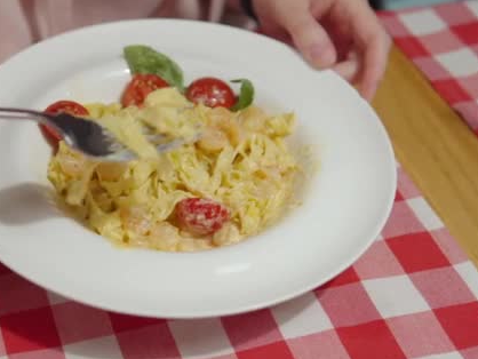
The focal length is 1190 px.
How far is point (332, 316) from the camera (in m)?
0.708
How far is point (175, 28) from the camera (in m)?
0.841
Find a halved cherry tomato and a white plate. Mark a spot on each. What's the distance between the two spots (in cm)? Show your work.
Halved cherry tomato: at (200, 215), depth ≈ 71.6 cm
White plate: at (169, 277), depth ≈ 66.1 cm
Gap in the image plane ≈ 3.8 cm
Depth gap = 71.6 - 66.1 = 5.5 cm
Total distance = √(gap in the image plane² + depth gap²) = √(3.8² + 5.5²) = 6.7 cm
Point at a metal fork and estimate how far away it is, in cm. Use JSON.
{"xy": [62, 124], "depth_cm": 66.8}
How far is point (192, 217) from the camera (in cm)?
71.6
